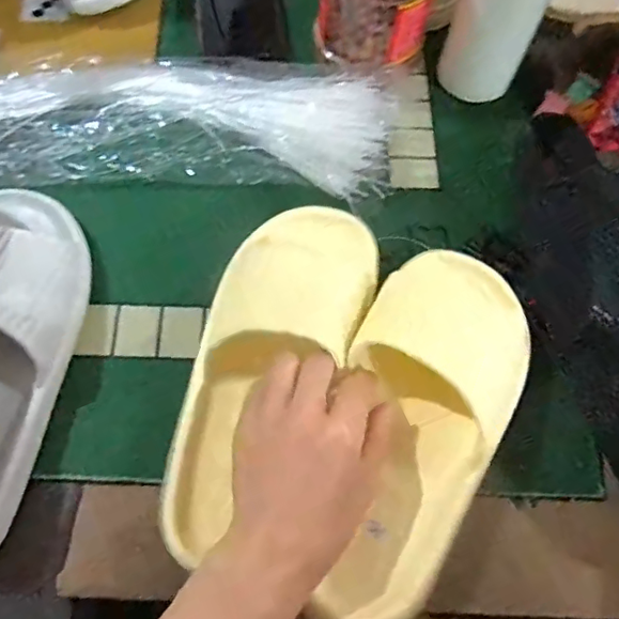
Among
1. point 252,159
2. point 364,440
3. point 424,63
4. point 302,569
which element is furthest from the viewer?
point 424,63

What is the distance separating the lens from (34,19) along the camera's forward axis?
548 millimetres

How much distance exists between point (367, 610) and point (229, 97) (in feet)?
1.263

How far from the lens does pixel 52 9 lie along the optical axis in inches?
21.90

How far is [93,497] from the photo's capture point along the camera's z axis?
1.224 feet

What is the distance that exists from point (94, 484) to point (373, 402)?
187mm

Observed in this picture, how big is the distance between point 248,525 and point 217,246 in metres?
0.233

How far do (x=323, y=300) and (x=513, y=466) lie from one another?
17.0 centimetres

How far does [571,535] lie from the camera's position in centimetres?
38.3

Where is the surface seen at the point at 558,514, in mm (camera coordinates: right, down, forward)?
(157, 131, 389)

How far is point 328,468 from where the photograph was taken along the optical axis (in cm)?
30.3

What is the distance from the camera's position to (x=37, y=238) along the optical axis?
0.404m

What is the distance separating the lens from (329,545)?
298 mm

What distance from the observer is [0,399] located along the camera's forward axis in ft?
1.238

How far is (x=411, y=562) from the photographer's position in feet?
1.125

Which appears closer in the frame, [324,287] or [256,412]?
[256,412]

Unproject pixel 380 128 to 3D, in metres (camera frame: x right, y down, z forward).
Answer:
(0.052, -0.136, 0.458)

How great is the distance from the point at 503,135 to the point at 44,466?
0.444 meters

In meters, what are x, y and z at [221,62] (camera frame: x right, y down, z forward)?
(-0.074, -0.205, 0.495)

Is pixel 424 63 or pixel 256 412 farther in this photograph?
pixel 424 63

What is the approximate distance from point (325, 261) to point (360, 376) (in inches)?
3.85

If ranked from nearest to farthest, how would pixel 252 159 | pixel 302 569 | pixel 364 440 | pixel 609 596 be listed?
pixel 302 569
pixel 364 440
pixel 609 596
pixel 252 159

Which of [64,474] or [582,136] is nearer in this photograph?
[64,474]
